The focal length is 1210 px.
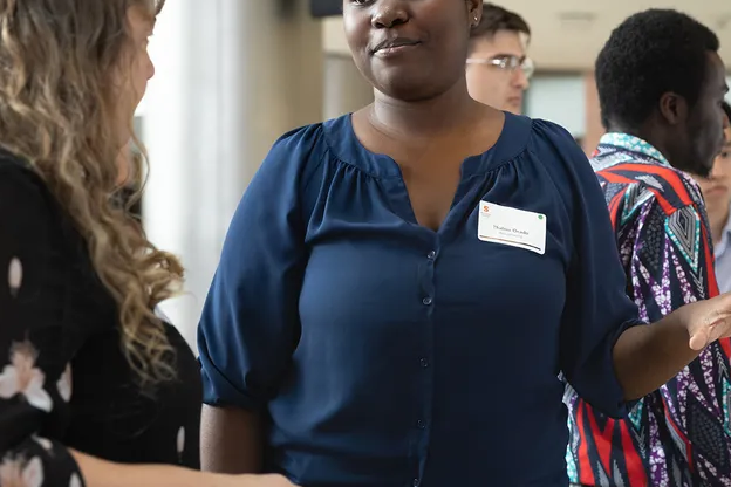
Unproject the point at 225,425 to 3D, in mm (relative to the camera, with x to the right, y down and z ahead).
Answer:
(-167, 219, 1468)

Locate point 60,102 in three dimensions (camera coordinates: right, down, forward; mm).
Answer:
(-248, -115, 1010)

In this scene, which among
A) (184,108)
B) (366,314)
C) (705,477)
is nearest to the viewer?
(366,314)

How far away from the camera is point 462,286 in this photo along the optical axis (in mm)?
1384

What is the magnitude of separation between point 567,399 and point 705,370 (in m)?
0.22

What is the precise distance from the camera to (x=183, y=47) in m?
4.66

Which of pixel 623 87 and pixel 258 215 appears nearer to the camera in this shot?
pixel 258 215

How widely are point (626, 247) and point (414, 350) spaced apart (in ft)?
1.72

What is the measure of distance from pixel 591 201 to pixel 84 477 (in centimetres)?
80

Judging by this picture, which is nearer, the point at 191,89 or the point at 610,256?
the point at 610,256

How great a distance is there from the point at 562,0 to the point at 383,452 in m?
5.57

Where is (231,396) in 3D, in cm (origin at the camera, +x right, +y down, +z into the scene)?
(-16, 18, 146)

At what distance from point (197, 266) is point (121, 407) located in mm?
3686

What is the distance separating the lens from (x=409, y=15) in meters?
1.43

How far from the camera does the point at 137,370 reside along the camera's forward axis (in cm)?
106

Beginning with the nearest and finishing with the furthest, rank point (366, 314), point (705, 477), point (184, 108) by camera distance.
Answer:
point (366, 314) < point (705, 477) < point (184, 108)

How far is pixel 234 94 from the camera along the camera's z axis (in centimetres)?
464

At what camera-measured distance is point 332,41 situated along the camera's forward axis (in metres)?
8.07

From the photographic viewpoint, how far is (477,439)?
1398 mm

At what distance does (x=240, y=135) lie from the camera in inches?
182

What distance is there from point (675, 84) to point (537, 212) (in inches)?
25.8

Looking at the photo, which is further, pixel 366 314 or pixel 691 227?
pixel 691 227

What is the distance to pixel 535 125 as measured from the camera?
1558mm
